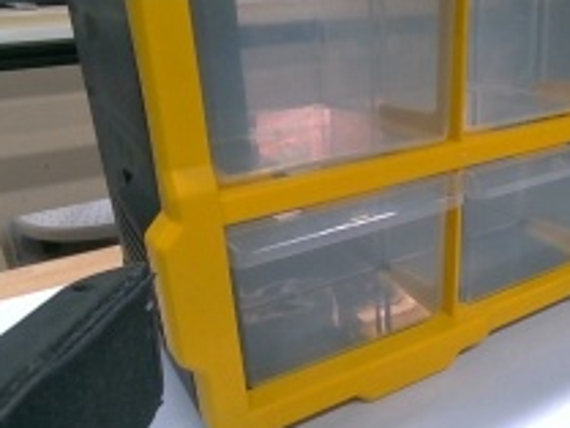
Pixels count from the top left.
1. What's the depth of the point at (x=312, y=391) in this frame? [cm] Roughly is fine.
About 27 cm.
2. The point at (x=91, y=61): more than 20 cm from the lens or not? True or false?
True.
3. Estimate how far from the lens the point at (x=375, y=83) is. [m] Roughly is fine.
About 0.25 m.
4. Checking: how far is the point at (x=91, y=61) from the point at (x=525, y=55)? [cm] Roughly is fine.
About 20 cm.
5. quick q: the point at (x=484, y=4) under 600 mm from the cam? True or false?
True.
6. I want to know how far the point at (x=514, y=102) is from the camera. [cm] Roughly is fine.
About 29 cm.
